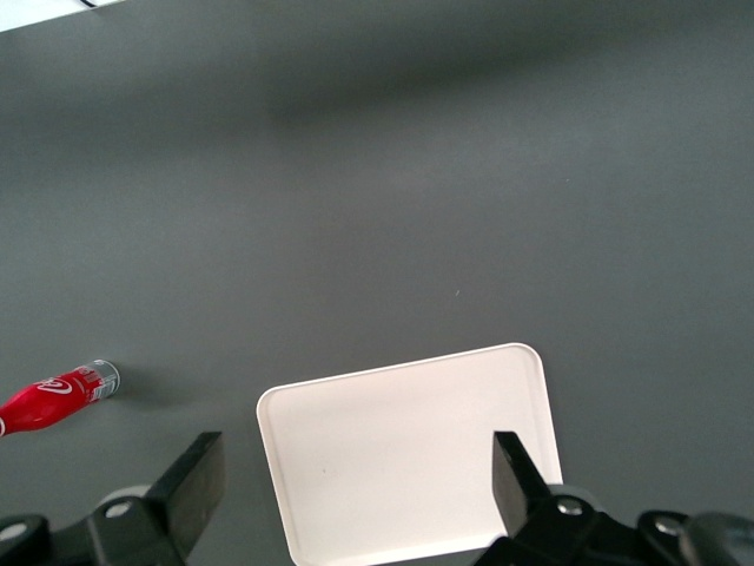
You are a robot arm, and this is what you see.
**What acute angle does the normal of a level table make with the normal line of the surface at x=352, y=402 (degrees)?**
0°

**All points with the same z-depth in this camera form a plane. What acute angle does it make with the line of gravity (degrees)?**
85°

